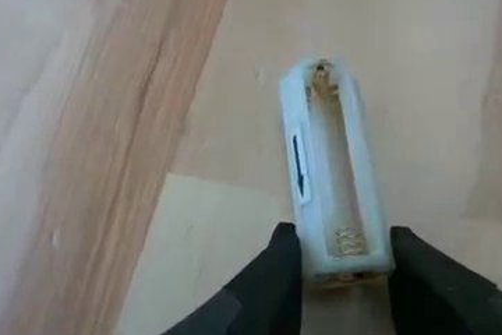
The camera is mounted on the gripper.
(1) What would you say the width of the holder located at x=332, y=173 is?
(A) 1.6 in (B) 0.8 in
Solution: (B)
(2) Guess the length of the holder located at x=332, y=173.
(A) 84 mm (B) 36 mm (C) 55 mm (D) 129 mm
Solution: (C)
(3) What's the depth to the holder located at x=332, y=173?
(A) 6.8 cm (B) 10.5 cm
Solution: (B)
